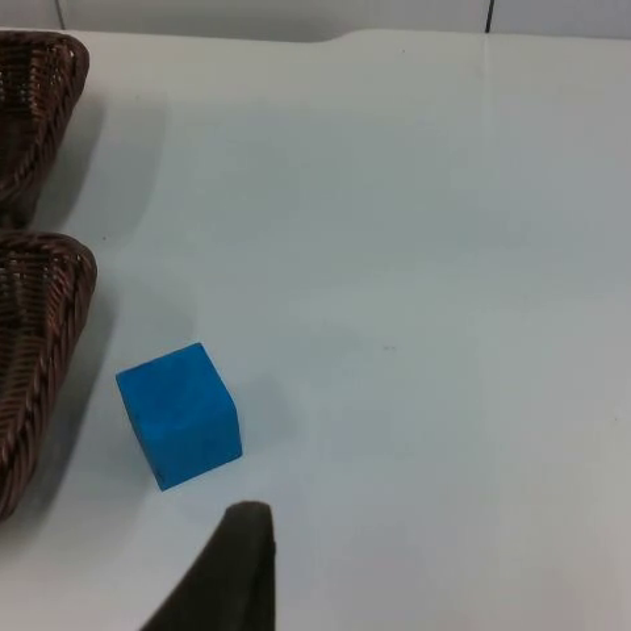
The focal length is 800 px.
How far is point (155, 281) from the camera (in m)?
0.534
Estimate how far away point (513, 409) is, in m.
0.466
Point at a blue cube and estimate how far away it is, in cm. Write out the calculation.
Pixel: (180, 414)
Endpoints: (158, 358), (208, 471)
Size in pixels = √((208 − 158)² + (471 − 358)²) = 124 px
True size ≈ 6.8 cm
Distance = focal length × true size / size in pixels = 800 × 6.8 / 124 = 43.9 cm
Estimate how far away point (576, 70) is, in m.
0.688
